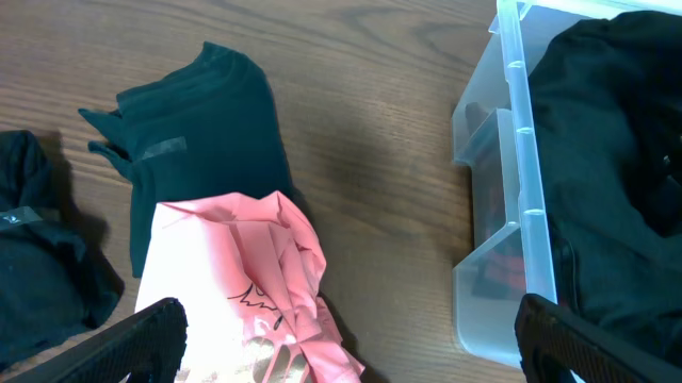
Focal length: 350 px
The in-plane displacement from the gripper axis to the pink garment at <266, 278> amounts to 4.9 cm left and 7.6 cm down.
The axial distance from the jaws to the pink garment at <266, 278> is 10.5 cm.
